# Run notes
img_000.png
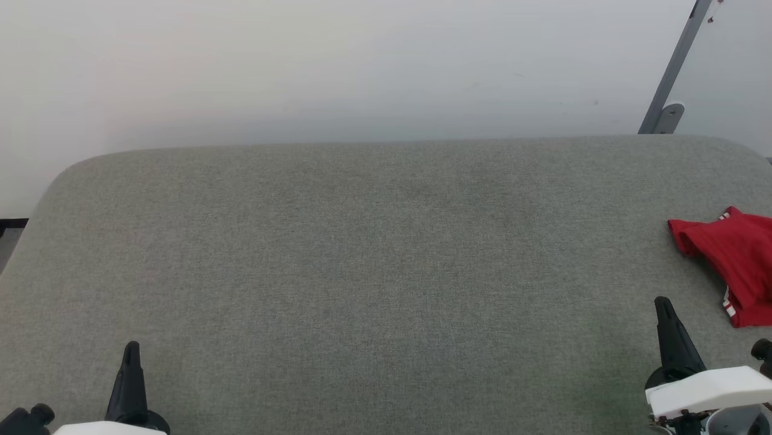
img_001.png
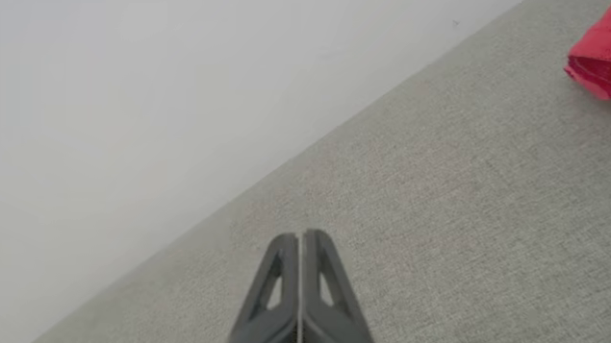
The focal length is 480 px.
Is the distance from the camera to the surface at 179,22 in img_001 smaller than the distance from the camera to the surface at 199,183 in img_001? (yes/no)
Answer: yes
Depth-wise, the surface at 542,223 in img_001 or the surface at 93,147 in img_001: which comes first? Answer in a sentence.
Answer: That's the surface at 542,223 in img_001.
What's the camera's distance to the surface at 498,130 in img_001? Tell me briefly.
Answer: About 29.2 centimetres.
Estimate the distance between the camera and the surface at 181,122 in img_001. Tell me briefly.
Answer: Around 61.2 centimetres.
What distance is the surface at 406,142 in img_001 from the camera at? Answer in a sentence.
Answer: The surface at 406,142 in img_001 sits about 34.2 centimetres away.
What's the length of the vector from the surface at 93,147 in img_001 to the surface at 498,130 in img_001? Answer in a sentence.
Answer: They're about 50.3 centimetres apart.
